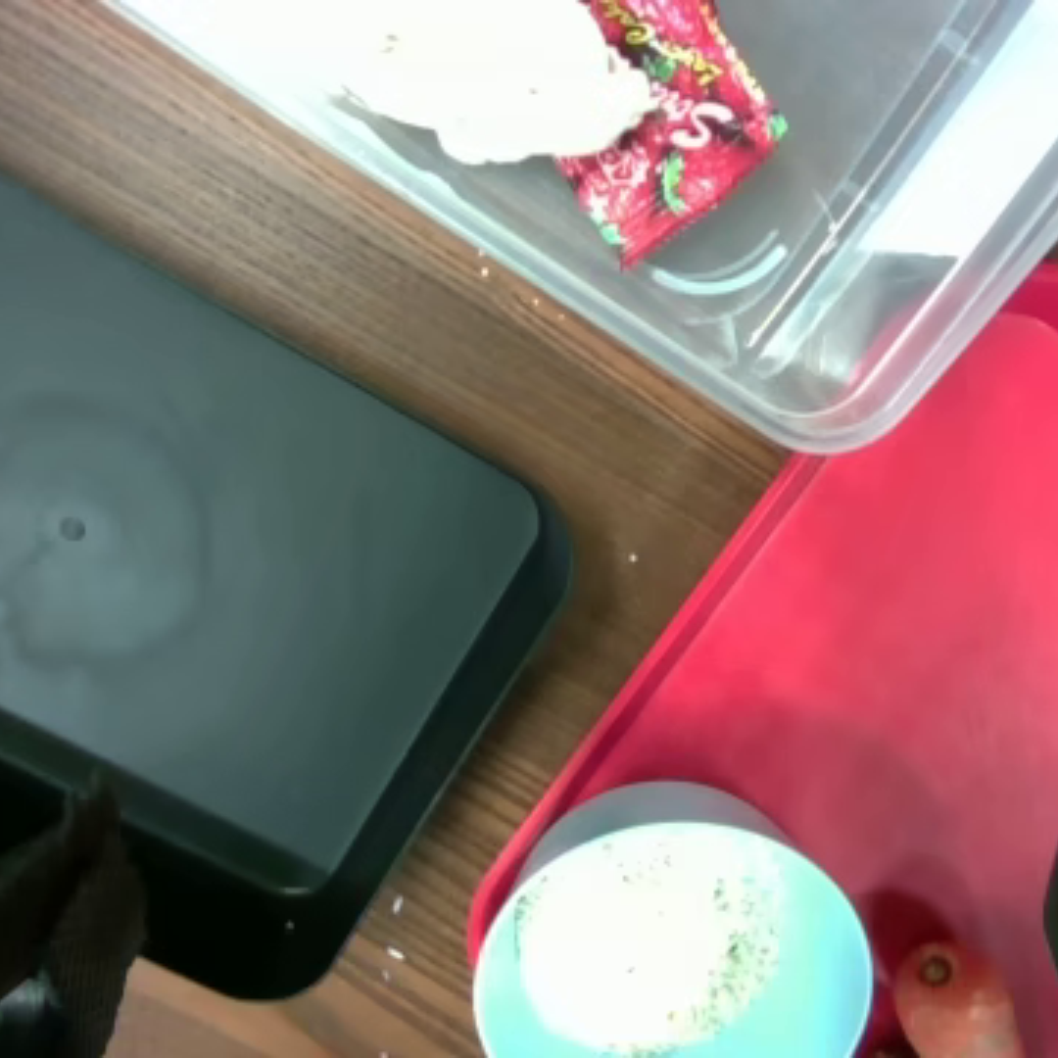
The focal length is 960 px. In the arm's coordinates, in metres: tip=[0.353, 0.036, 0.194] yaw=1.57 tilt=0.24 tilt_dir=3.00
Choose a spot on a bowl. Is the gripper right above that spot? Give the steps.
Bowl: pixel (680, 827)
Where the gripper would land: (569, 495)
Error right in the picture: about 0.032 m
Error up in the picture: about -0.094 m
Picture right, in the arm's axes = (cos(yaw), sin(yaw)) = (cos(1.57), sin(1.57)) = (0.001, 1.000)
Picture up, in the arm's axes = (-sin(yaw), cos(yaw)) = (-1.000, 0.001)
Move = error right * picture right + error up * picture up = 0.032 * (0.001, 1.000) + (-0.094) * (-1.000, 0.001) = (0.094, 0.032) m
Target = tip + move = (0.353, 0.036) + (0.094, 0.032) = (0.447, 0.068) m
Distance to move = sqrt(0.094^2 + 0.032^2) = 0.099 m
Lined up (within 0.02 m)? 0.099 >= 0.02, so no
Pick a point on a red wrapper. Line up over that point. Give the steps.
Red wrapper: pixel (659, 177)
Where the gripper would land: (569, 495)
Error right in the picture: about 0.024 m
Error up in the picture: about 0.090 m
Picture right, in the arm's axes = (cos(yaw), sin(yaw)) = (cos(1.57), sin(1.57)) = (0.001, 1.000)
Picture up, in the arm's axes = (-sin(yaw), cos(yaw)) = (-1.000, 0.001)
Move = error right * picture right + error up * picture up = 0.024 * (0.001, 1.000) + 0.090 * (-1.000, 0.001) = (-0.090, 0.024) m
Target = tip + move = (0.353, 0.036) + (-0.090, 0.024) = (0.263, 0.060) m
Distance to move = sqrt((-0.090)^2 + 0.024^2) = 0.093 m
Already lined up (within 0.02 m)? 0.093 >= 0.02, so no
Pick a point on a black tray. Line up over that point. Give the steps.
Black tray: pixel (66, 548)
Where the gripper would land: (569, 495)
Error right in the picture: about -0.155 m
Error up in the picture: about -0.016 m
Picture right, in the arm's axes = (cos(yaw), sin(yaw)) = (cos(1.57), sin(1.57)) = (0.001, 1.000)
Picture up, in the arm's axes = (-sin(yaw), cos(yaw)) = (-1.000, 0.001)
Move = error right * picture right + error up * picture up = -0.155 * (0.001, 1.000) + (-0.016) * (-1.000, 0.001) = (0.016, -0.155) m
Target = tip + move = (0.353, 0.036) + (0.016, -0.155) = (0.369, -0.119) m
Distance to move = sqrt(0.016^2 + (-0.155)^2) = 0.156 m
Already lined up (within 0.02 m)? 0.156 >= 0.02, so no
